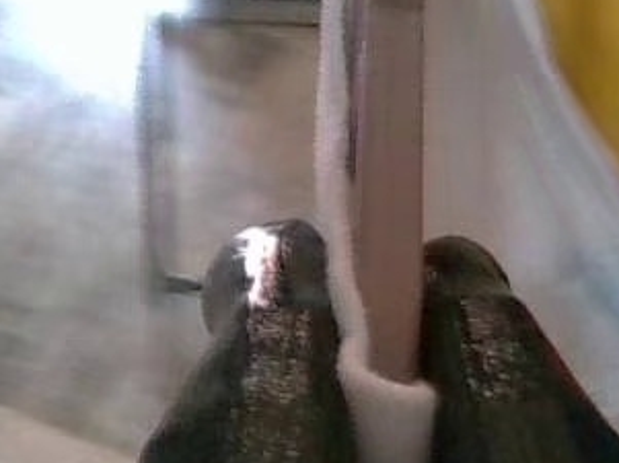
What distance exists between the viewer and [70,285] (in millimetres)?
1034

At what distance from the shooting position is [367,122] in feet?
0.245

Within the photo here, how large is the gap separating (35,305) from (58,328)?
48 mm

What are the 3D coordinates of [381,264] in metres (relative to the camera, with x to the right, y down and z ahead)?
(0.006, 0.003, 0.074)

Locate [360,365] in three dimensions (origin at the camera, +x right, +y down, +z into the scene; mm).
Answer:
(4, 11, 66)

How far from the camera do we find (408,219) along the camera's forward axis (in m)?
0.075

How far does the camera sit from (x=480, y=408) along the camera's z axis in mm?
62

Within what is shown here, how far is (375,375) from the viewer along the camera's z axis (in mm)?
66

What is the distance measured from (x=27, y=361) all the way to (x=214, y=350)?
37.06 inches

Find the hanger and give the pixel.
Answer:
(395, 85)

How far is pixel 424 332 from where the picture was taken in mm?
73

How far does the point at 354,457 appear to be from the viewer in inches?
2.48

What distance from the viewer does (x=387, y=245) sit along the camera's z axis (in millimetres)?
74
